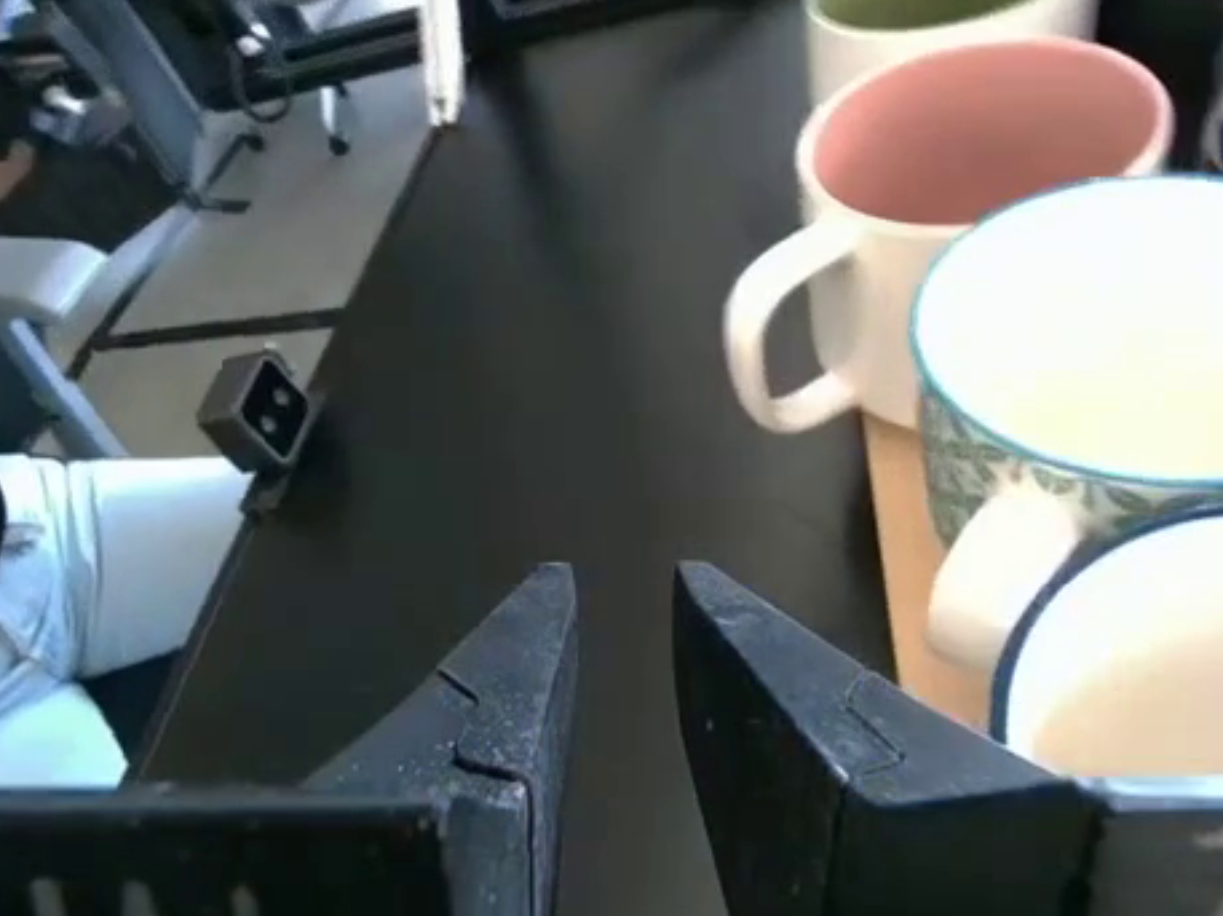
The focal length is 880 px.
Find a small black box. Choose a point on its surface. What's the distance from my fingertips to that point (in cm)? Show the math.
Where the fingertips would meet: pixel (645, 617), depth ~ 10.9 cm
Small black box: pixel (266, 405), depth ~ 43.4 cm
Forward = object depth - fingertip depth = 43.4 - 10.9 = 32.5 cm
Right of the fingertips ~ -15.8 cm
Down from the fingertips ~ -5.0 cm
Straight-line distance = sqrt(forward**2 + right**2 + down**2) = sqrt(32.5**2 + (-15.8)**2 + (-5.0)**2) = 36.5 cm
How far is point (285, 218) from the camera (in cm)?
203.8
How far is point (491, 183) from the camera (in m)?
0.553
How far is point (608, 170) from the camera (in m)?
0.521
